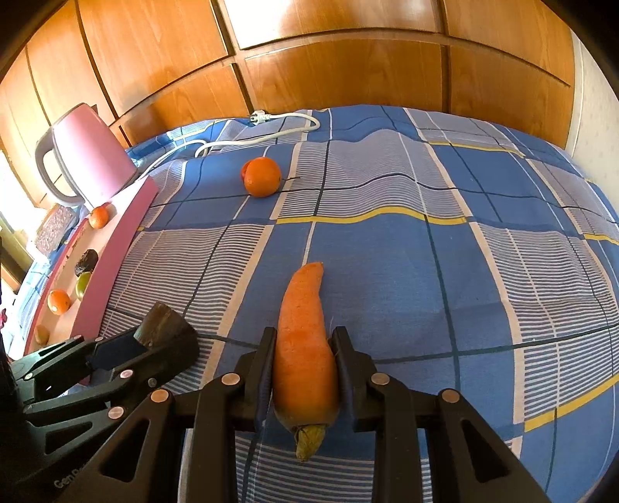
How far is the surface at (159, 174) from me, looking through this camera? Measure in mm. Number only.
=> 311
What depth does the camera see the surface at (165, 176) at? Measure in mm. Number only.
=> 305
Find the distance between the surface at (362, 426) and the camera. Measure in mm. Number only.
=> 63
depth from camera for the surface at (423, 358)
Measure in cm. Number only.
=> 9.9
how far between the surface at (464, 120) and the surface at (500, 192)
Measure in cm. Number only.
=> 22.2
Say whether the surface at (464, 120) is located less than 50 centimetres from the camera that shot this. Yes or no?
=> yes
